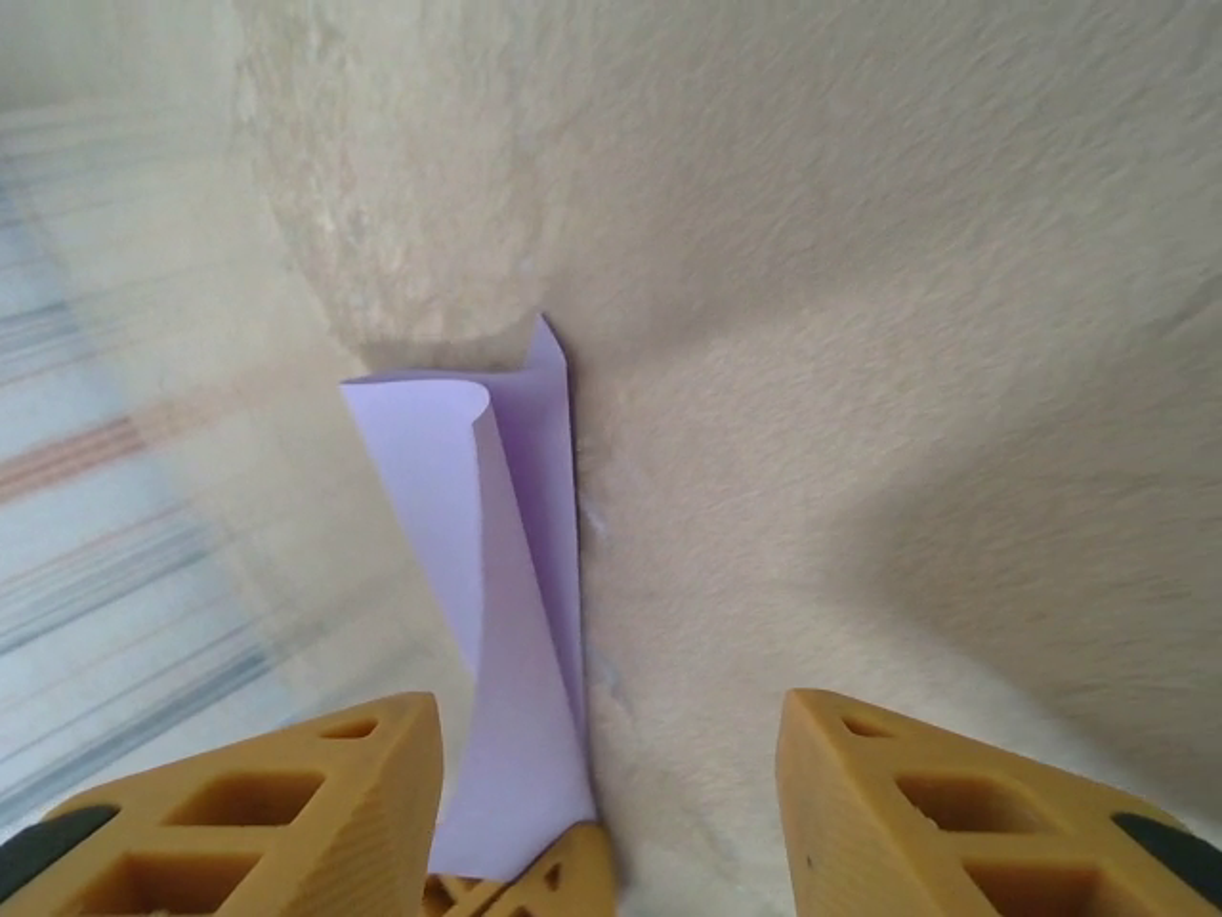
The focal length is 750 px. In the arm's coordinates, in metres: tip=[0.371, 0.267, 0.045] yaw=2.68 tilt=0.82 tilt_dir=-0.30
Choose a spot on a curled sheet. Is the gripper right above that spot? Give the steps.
Curled sheet: pixel (516, 501)
Going straight down, the gripper lands at: (772, 597)
Gap right in the picture ≈ -0.052 m
Gap up in the picture ≈ -0.006 m (measured in the arm's xy plane; from this camera angle, the point appears above the landing spot)
Picture right, in the arm's axes = (cos(yaw), sin(yaw)) = (cos(2.68), sin(2.68)) = (-0.895, 0.445)
Picture up, in the arm's axes = (-sin(yaw), cos(yaw)) = (-0.445, -0.895)
Move = gap right × picture right + gap up × picture up = -0.052 × (-0.895, 0.445) + (-0.006) × (-0.445, -0.895) = (0.049, -0.018) m
Goal = tip + move = (0.371, 0.267) + (0.049, -0.018) = (0.420, 0.249) m
Length of the move = √(0.049² + (-0.018)²) = 0.052 m
Lined up (within 0.02 m)? 0.052 ≥ 0.02, so no
